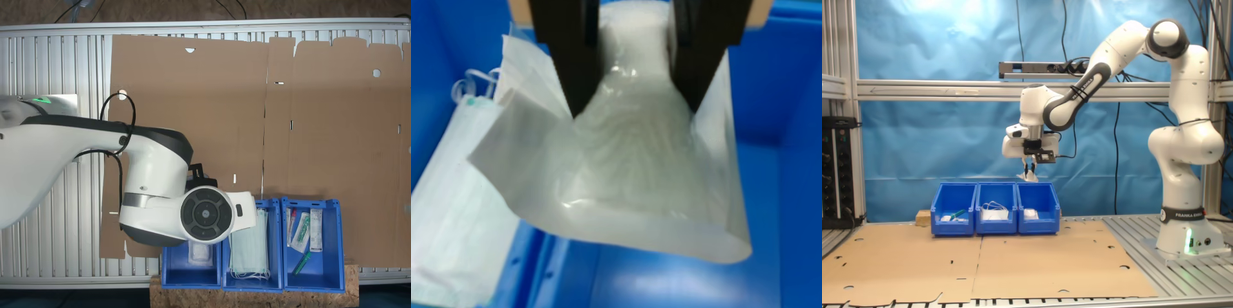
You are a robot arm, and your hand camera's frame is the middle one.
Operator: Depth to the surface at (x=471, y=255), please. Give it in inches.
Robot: 11.3 inches
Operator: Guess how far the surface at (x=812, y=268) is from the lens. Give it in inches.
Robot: 10.4 inches
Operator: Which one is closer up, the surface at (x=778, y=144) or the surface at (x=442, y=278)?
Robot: The surface at (x=442, y=278)
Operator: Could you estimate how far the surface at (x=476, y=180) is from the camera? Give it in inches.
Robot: 12.7 inches
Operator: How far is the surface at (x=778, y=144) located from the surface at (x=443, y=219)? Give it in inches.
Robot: 11.0 inches
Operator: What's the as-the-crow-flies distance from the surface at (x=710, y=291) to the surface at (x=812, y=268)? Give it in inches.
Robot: 2.8 inches
